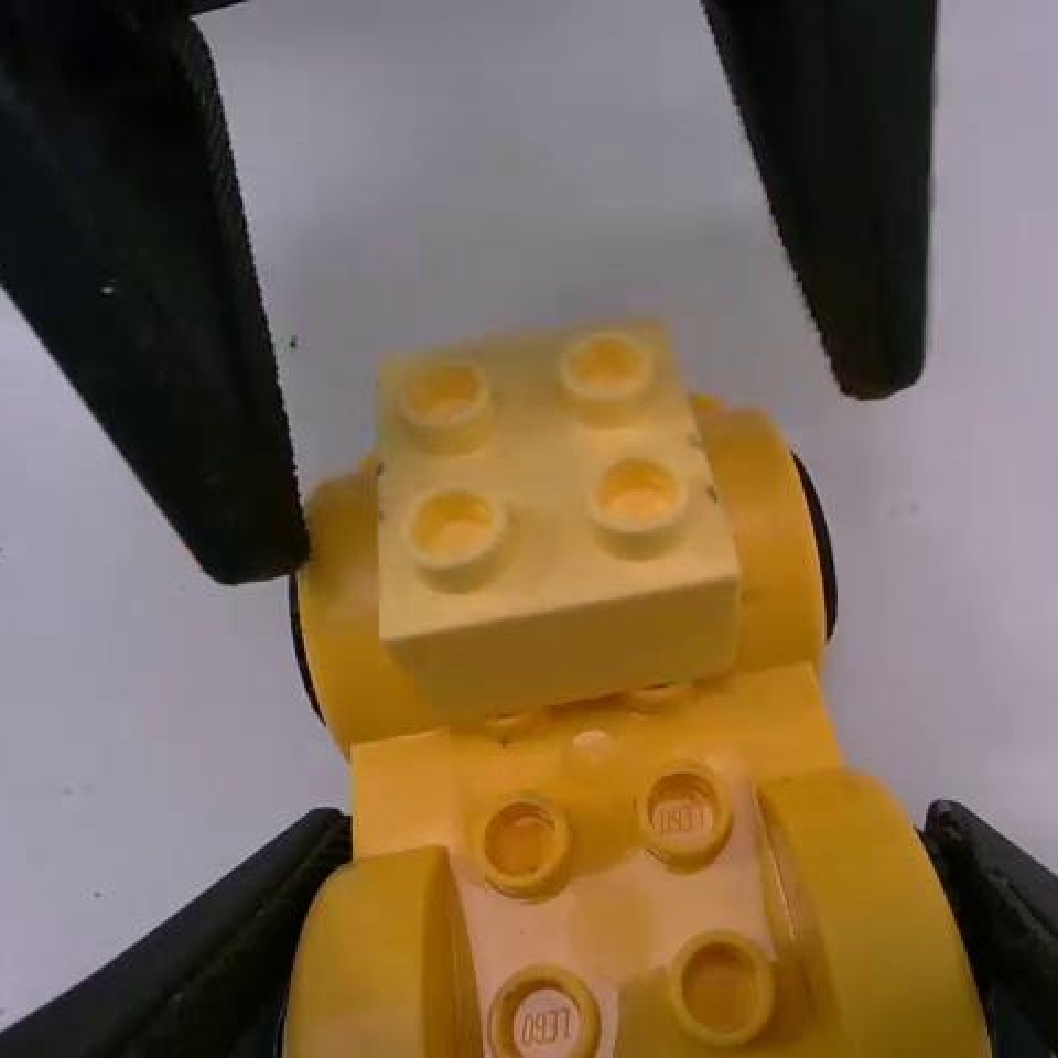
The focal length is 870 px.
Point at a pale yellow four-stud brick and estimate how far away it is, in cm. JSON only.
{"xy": [560, 638], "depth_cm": 8.0}
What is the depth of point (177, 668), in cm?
12.0
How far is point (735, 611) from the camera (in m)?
0.08
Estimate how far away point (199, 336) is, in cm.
6.9
